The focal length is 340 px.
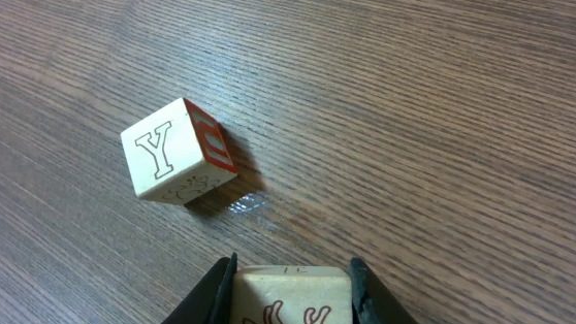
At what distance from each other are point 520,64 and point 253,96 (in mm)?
110

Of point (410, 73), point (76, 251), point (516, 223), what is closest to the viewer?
point (516, 223)

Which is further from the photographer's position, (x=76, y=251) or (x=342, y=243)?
(x=76, y=251)

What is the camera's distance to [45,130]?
18.8cm

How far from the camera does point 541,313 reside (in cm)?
10.7

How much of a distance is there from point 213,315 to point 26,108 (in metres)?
0.20

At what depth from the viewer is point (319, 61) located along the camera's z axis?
0.492 feet

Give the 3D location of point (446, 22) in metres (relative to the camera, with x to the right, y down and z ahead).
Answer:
(0.067, -0.059, 0.138)

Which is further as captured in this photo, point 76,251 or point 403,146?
point 76,251

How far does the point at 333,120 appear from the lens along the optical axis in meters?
0.14

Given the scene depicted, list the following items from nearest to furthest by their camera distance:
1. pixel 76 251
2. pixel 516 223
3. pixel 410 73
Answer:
pixel 516 223 < pixel 410 73 < pixel 76 251

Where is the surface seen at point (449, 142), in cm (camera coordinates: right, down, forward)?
(6.2, -0.7, 12.7)

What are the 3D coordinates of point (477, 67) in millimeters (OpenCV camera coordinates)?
(75, -38, 130)

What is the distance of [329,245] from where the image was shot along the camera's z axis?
0.13 meters

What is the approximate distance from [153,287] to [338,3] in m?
0.15

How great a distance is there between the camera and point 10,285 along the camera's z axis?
6.68 inches

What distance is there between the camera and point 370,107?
0.14 meters

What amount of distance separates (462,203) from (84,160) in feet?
0.59

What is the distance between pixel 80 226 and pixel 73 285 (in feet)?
0.09

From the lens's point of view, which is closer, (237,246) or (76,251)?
(237,246)

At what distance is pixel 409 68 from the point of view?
138mm

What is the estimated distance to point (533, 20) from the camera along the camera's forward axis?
0.421 feet

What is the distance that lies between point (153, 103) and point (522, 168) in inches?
6.50
